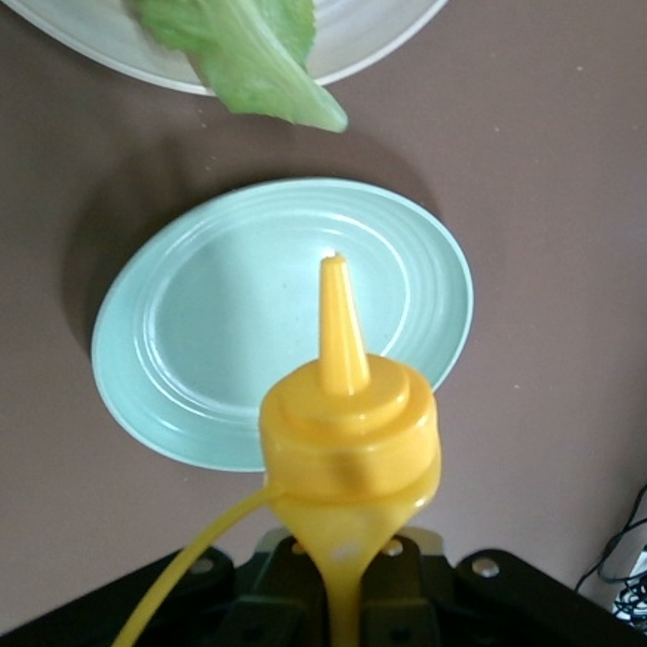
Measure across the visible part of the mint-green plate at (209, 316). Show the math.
Real size ≈ 18.9 cm
Opposite edges: (104, 397), (449, 234)
Size in pixels = √((449 − 104)² + (397 − 234)²) = 382 px
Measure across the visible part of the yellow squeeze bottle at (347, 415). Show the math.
Real size ≈ 6.1 cm
Opposite edges: (334, 257), (361, 577)
Size in pixels = √((361 − 334)² + (577 − 257)²) = 321 px
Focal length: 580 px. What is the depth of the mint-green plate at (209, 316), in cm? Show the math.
Distance = focal length × real size ÷ size in pixels = 580 × 18.9 ÷ 382 = 28.7 cm
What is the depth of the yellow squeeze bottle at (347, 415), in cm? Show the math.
Distance = focal length × real size ÷ size in pixels = 580 × 6.1 ÷ 321 = 11.0 cm
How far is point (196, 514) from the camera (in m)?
0.401
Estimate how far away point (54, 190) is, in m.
0.237
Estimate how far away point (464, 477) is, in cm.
49.9
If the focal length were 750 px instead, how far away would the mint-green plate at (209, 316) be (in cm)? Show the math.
Distance = focal length × real size ÷ size in pixels = 750 × 18.9 ÷ 382 = 37.1 cm
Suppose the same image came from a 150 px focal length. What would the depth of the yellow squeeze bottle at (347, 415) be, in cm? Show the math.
Distance = focal length × real size ÷ size in pixels = 150 × 6.1 ÷ 321 = 2.9 cm
